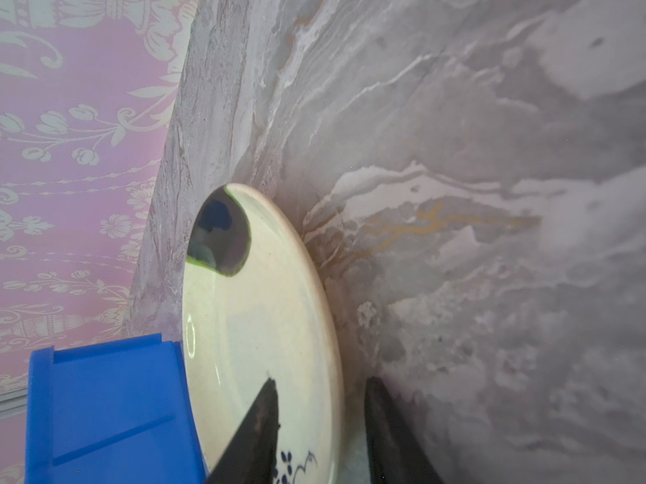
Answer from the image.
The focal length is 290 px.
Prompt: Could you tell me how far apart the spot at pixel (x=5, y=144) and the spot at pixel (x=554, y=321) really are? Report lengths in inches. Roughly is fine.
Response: 17

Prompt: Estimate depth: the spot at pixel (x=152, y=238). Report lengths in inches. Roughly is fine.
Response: 14

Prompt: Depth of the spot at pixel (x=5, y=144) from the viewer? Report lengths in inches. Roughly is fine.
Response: 11

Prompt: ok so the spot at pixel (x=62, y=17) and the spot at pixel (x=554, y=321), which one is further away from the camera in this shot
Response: spot at pixel (x=62, y=17)

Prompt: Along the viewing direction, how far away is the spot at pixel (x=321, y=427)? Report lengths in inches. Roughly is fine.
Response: 4

